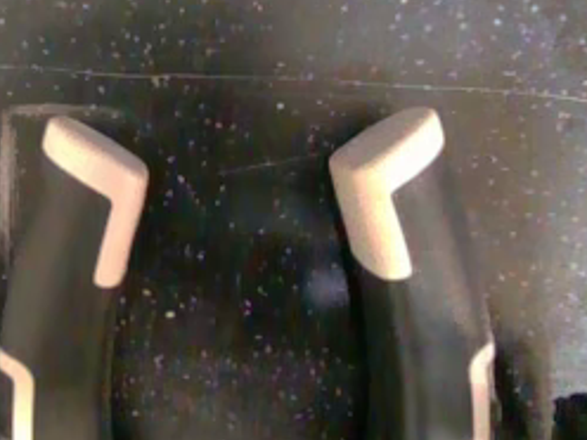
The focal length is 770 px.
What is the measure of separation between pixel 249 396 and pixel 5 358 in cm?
3.3

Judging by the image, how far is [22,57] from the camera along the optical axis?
0.287 ft

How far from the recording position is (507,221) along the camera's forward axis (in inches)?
4.12

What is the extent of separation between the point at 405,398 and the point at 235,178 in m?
0.03

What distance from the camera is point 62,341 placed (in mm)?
80

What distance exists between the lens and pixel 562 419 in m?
0.10

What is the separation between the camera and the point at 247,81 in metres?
0.09

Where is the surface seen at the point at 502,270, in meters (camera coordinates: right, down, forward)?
(0.026, 0.006, 0.106)

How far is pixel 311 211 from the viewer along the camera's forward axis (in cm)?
9.8

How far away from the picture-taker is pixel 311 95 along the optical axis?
9.6cm

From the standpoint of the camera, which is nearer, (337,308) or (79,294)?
(79,294)

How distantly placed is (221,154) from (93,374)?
3.1 centimetres

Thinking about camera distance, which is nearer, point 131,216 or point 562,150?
point 131,216

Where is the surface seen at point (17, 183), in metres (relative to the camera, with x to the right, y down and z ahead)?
(-0.034, -0.004, 0.090)

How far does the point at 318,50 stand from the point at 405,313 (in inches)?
1.30

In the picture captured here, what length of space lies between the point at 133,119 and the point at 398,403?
4.5 centimetres

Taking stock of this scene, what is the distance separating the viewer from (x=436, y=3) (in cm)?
9.8

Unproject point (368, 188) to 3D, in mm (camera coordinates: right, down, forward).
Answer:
(8, -4, 84)

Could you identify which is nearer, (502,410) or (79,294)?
(79,294)

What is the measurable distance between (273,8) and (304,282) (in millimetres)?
35

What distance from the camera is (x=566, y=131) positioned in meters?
0.10
